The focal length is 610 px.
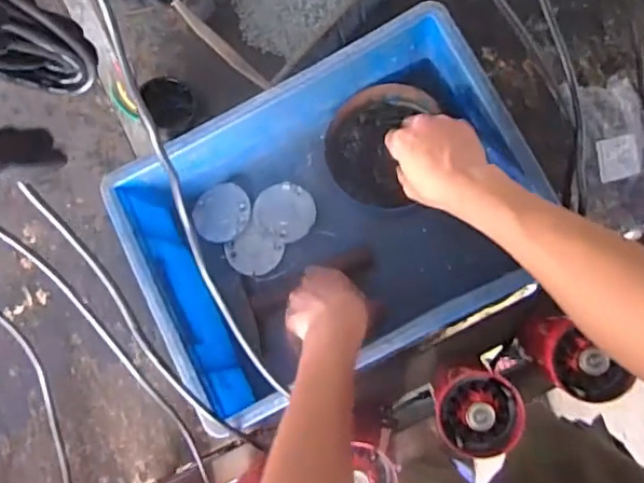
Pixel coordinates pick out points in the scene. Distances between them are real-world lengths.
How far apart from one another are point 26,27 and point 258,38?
17.07 inches

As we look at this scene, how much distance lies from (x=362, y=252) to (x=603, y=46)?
0.382m

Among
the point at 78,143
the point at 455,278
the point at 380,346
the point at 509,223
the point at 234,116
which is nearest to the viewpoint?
the point at 509,223

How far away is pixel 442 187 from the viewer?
0.564 meters

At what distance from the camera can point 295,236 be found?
0.737 m

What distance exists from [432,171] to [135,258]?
316 millimetres

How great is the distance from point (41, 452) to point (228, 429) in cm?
35.3

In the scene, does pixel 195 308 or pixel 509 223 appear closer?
pixel 509 223

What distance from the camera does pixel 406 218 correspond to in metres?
0.726

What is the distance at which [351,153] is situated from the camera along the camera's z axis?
0.740 meters

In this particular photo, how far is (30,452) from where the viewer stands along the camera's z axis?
2.593 feet

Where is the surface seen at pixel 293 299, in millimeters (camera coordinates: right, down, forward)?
(-29, 61, 637)

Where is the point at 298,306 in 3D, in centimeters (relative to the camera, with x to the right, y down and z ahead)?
(-2.5, 6.8, 62.9)

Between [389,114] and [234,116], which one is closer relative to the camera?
[234,116]

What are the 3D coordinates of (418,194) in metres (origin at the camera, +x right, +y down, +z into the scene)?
(0.094, -0.046, 0.595)

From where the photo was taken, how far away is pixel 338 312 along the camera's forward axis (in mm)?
599

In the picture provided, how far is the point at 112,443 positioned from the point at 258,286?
27.8 cm

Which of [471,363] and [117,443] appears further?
[117,443]

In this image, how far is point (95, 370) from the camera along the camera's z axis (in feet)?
2.586

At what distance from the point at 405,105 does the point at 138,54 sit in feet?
1.232

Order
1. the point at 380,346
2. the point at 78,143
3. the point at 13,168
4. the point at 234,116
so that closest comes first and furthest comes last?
the point at 13,168, the point at 380,346, the point at 234,116, the point at 78,143

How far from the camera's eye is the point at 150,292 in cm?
62.5

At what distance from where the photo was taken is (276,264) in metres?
0.753
